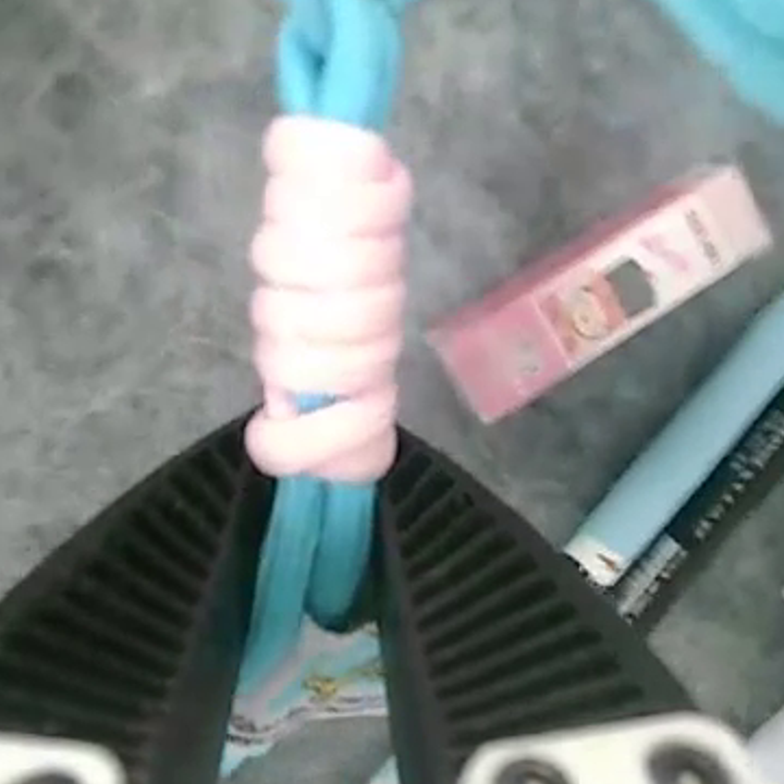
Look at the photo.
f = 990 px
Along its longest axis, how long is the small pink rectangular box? 6.1 cm
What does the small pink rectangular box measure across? 1.9 cm
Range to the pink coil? 10.7 cm
